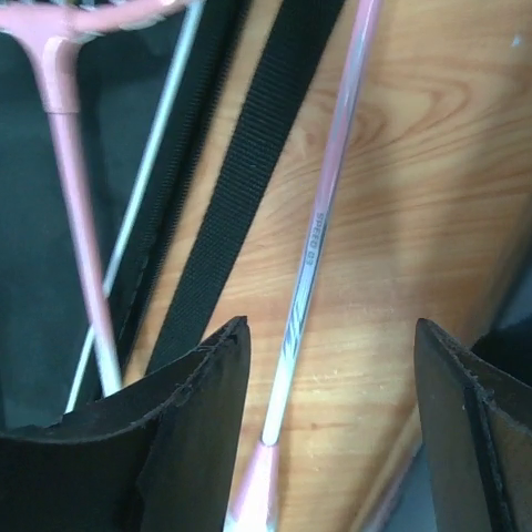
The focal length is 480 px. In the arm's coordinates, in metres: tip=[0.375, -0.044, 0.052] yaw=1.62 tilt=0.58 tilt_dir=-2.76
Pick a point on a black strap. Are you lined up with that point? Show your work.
Black strap: at (270, 80)
Where the gripper would land: (355, 278)
Gap right in the picture ≈ -0.030 m
Gap up in the picture ≈ 0.073 m
Picture right, in the arm's axes = (cos(yaw), sin(yaw)) = (cos(1.62), sin(1.62)) = (-0.049, 0.999)
Picture up, in the arm's axes = (-sin(yaw), cos(yaw)) = (-0.999, -0.049)
Move = gap right * picture right + gap up * picture up = -0.030 * (-0.049, 0.999) + 0.073 * (-0.999, -0.049) = (-0.071, -0.034) m
Goal = tip + move = (0.375, -0.044) + (-0.071, -0.034) = (0.304, -0.078) m
Length of the move = sqrt((-0.071)^2 + (-0.034)^2) = 0.079 m
Lined up (within 0.02 m)? 0.079 >= 0.02, so no
